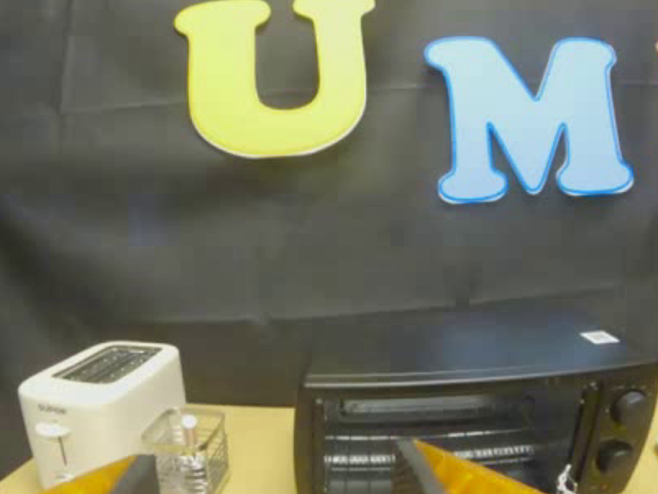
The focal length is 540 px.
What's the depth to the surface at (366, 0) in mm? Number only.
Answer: 838
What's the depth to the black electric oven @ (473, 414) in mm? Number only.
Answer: 684
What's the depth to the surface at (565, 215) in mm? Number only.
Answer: 842
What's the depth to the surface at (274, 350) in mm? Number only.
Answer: 882
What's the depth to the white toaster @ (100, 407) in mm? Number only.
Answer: 494
